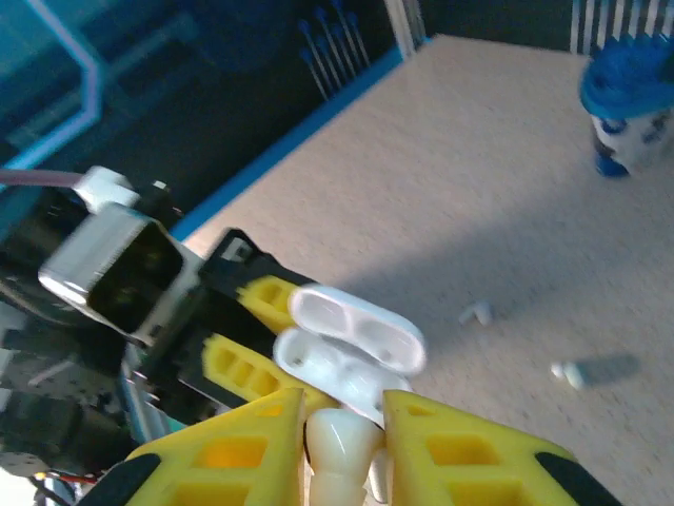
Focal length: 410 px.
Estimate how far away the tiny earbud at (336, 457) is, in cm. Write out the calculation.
Physical size ≈ 1.3 cm
Endpoints: (310, 457), (373, 457)
Size in the image = 373 - 310 = 63 px
Depth = focal length · physical size / size in the image = 410 · 1.3 / 63 = 8.5 cm
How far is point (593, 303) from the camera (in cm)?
36.2
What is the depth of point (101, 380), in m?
0.294
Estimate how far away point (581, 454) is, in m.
0.300
